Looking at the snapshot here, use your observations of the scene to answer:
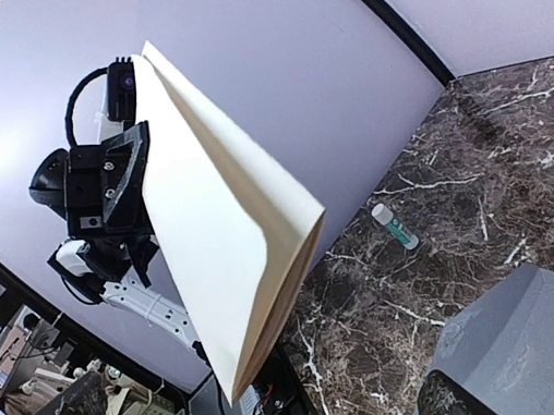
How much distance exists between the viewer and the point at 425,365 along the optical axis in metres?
0.384

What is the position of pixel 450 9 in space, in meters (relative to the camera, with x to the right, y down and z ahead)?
(0.364, -0.409, 0.644)

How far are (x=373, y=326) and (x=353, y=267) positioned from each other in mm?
162

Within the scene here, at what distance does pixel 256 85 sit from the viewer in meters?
0.749

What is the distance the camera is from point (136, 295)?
22.50 inches

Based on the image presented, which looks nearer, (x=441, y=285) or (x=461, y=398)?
(x=461, y=398)

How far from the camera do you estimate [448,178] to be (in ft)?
1.921

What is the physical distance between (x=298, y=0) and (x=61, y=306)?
856mm

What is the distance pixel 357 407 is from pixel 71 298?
24.32 inches

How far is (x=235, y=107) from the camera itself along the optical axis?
2.437ft

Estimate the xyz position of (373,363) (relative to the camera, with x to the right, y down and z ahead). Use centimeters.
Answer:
(12.8, 20.4, 45.2)

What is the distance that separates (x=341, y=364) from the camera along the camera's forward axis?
501 mm

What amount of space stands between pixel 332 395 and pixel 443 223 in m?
0.297

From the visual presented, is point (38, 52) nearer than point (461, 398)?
No

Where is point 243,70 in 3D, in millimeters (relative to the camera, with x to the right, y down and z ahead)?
(-67, -285, 738)

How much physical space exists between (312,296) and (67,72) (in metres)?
0.672

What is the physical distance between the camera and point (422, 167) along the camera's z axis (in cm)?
67.7

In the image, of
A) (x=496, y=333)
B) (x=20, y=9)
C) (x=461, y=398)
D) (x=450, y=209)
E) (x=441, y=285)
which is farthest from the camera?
(x=20, y=9)

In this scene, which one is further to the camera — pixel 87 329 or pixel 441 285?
pixel 87 329

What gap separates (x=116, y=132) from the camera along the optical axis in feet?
0.915

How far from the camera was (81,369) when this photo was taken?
3.570ft

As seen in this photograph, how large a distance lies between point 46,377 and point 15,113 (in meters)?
0.915

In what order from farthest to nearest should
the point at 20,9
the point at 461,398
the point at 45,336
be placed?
1. the point at 45,336
2. the point at 20,9
3. the point at 461,398
